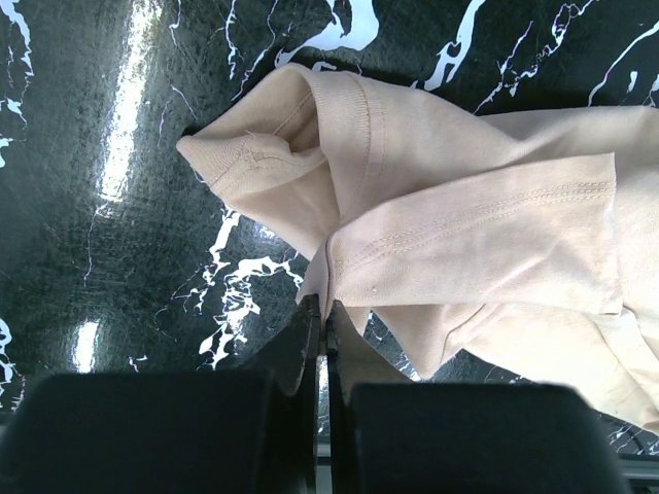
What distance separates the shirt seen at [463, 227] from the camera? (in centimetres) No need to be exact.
Depth: 18 centimetres.
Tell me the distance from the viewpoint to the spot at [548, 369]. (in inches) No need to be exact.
The camera is 14 inches from the spot at [548, 369].
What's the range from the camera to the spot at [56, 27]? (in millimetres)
154 millimetres from the camera.
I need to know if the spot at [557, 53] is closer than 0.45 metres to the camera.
Yep.
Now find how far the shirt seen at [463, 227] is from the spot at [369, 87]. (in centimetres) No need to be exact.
It comes to 7 centimetres.
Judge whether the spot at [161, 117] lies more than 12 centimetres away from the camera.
Yep.
